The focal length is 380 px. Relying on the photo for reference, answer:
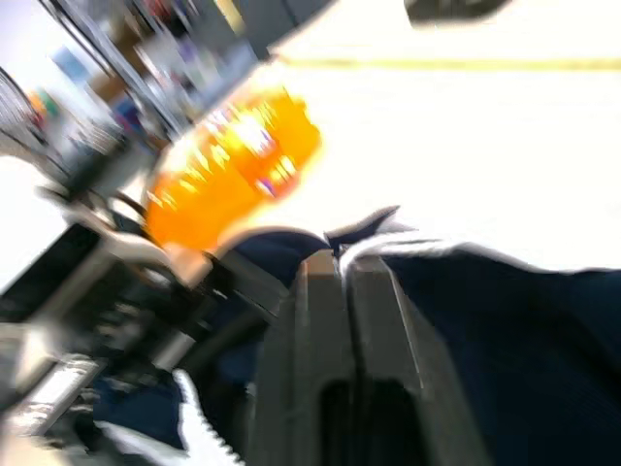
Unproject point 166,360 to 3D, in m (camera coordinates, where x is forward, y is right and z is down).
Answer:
(0.151, -0.056, 0.051)

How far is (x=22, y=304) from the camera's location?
0.465 feet

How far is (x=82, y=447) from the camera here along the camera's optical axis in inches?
5.09

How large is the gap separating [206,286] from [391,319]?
10.7 cm

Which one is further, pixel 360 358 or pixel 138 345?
pixel 138 345

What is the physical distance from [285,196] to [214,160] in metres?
0.057

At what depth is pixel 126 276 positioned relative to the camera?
0.137 m

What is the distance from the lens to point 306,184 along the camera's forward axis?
0.293 meters

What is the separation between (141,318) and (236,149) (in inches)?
5.55

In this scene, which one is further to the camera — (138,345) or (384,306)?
(138,345)

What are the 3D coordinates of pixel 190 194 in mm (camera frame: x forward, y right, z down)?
(254, -77, -25)

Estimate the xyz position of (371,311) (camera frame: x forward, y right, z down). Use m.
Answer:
(0.067, 0.011, 0.014)

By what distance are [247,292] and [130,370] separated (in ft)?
0.179

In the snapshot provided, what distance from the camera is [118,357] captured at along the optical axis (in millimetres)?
141

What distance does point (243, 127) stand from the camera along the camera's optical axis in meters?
0.250

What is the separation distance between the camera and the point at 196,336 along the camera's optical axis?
0.511 ft

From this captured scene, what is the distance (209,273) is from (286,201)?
0.137 m

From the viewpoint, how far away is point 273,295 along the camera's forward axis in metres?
0.138

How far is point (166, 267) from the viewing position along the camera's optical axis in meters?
0.155

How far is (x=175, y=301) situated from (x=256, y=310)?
0.106ft
